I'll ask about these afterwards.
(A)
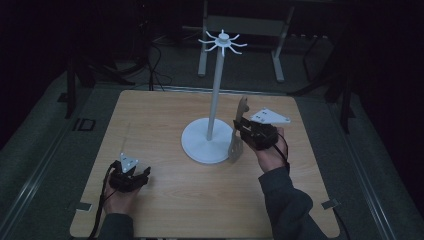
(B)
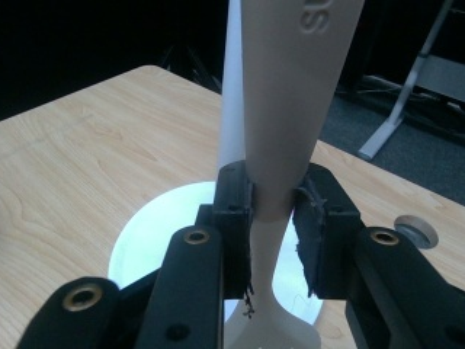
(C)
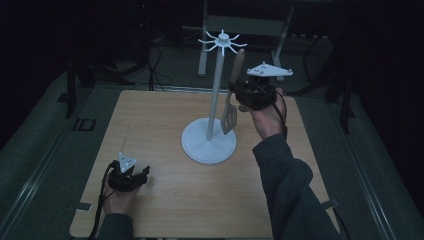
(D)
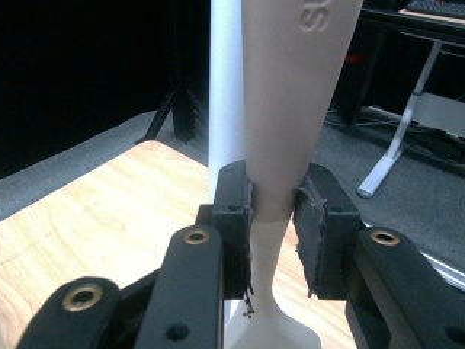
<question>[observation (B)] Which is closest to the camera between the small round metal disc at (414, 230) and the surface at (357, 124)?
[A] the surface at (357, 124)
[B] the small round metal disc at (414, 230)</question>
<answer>[B] the small round metal disc at (414, 230)</answer>
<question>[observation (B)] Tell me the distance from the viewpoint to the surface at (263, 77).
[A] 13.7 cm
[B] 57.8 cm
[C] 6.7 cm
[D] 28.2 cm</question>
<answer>[C] 6.7 cm</answer>
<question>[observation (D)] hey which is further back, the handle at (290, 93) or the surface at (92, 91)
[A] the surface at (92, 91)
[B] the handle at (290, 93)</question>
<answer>[A] the surface at (92, 91)</answer>
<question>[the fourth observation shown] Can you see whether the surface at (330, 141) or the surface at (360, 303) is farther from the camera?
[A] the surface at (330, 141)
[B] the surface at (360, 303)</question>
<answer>[A] the surface at (330, 141)</answer>
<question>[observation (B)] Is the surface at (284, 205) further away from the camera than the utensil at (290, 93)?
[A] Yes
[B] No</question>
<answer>[A] Yes</answer>
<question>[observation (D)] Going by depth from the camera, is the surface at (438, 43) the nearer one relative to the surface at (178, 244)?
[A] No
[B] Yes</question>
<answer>[A] No</answer>
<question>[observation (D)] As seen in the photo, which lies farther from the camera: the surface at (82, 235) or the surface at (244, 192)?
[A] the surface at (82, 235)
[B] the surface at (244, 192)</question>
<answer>[A] the surface at (82, 235)</answer>
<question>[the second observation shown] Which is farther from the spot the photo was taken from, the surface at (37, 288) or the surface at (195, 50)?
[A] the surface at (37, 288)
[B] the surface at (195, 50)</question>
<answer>[B] the surface at (195, 50)</answer>
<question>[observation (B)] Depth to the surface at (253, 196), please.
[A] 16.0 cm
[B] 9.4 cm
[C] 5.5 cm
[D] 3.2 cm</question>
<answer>[B] 9.4 cm</answer>
